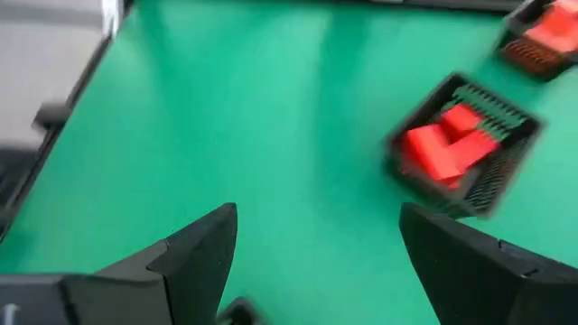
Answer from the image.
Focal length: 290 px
How far are the fingers' ends from the red block near x=461, y=118?
1: 15.5 cm
2: 29.0 cm
2
Work out how far left or right the small black tray near x=484, y=189 is from the claw.
1: left 18.1 cm
2: right 18.1 cm
2
Where along the depth axis is the small black tray near x=484, y=189, counting from the camera?
1: 57.2 cm
2: 28.6 cm
2
